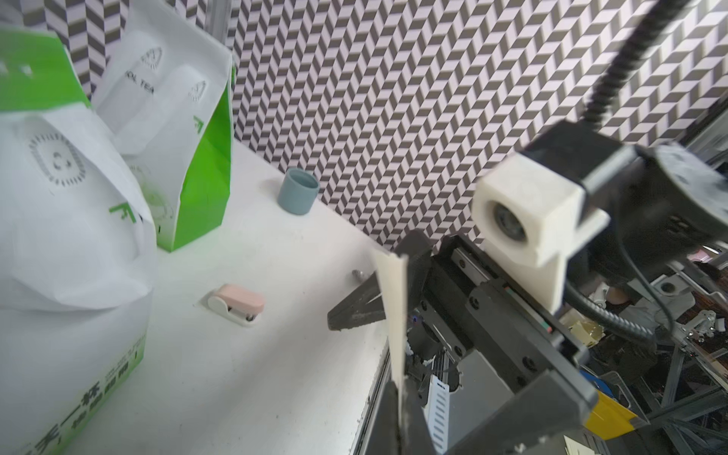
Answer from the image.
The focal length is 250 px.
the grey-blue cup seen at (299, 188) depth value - 54.2 centimeters
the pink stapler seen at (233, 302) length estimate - 6.6 centimeters
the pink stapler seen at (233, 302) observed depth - 34.3 centimeters
